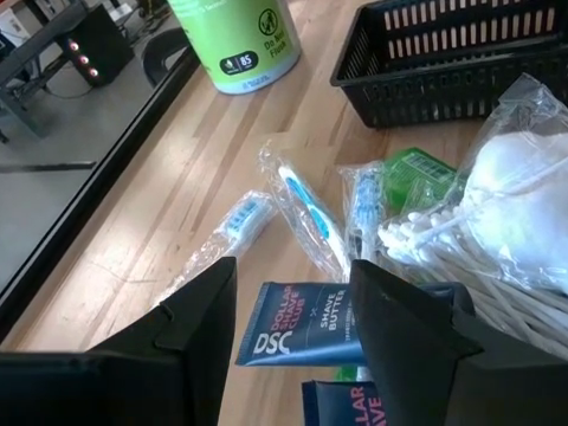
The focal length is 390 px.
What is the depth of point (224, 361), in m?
0.09
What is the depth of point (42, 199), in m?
2.35
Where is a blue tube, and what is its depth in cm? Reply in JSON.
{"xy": [301, 333], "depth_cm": 16.6}
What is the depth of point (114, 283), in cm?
30.3
